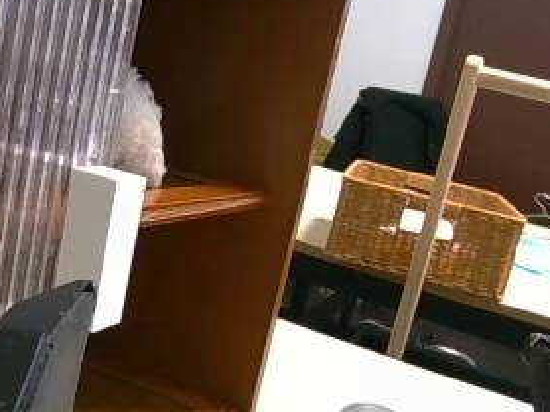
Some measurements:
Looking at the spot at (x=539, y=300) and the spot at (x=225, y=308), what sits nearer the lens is the spot at (x=225, y=308).
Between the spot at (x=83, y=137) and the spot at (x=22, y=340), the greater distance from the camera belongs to the spot at (x=83, y=137).
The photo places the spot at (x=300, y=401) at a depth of 62.4 cm.
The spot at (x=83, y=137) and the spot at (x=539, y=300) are 107.0 cm apart.
